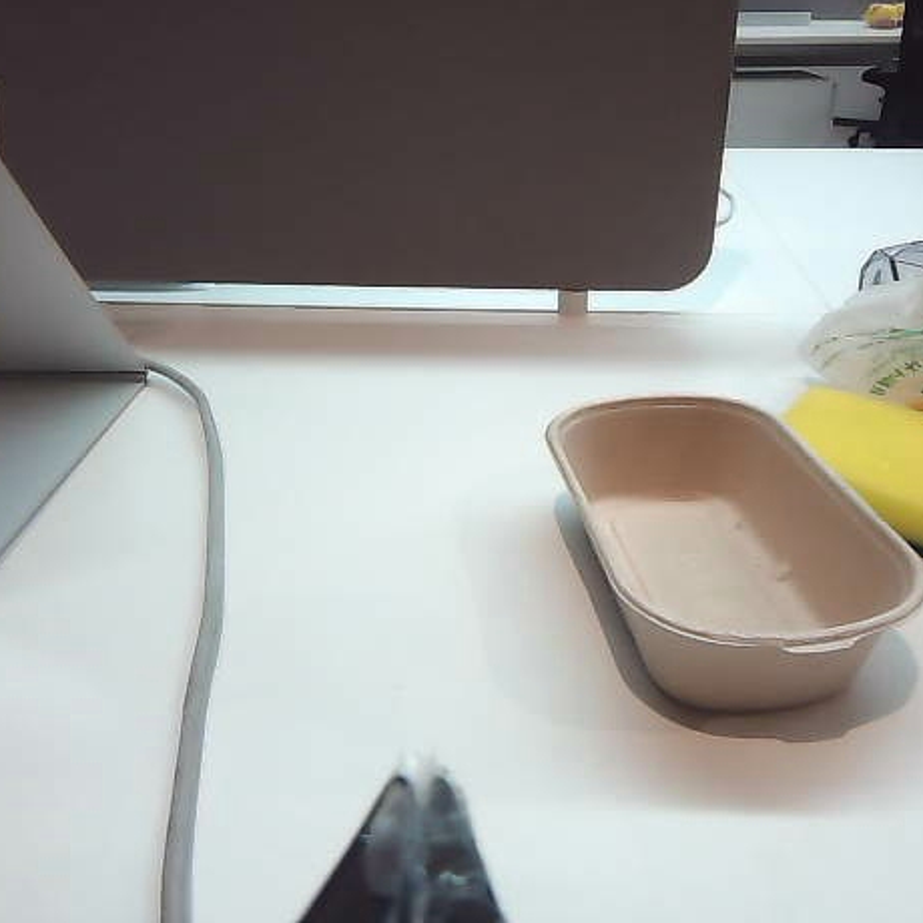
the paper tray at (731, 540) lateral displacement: right: 11.0 centimeters
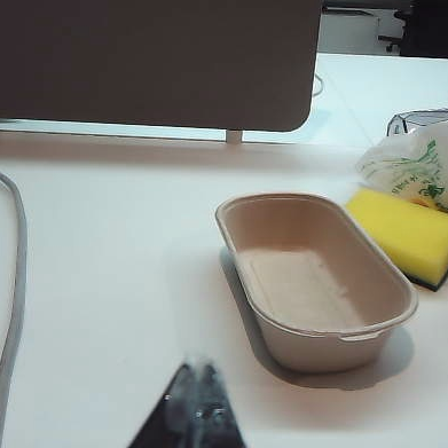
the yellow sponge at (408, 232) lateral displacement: right: 14.2 centimeters
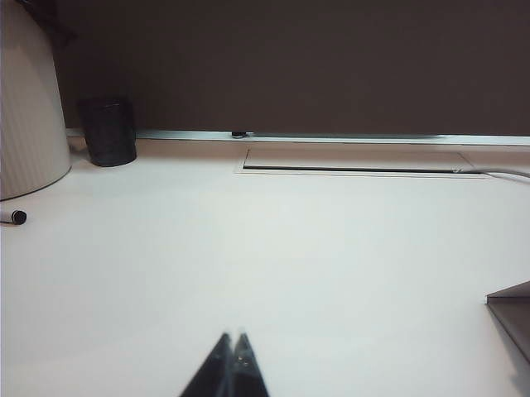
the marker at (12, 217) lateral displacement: left: 29.3 centimeters
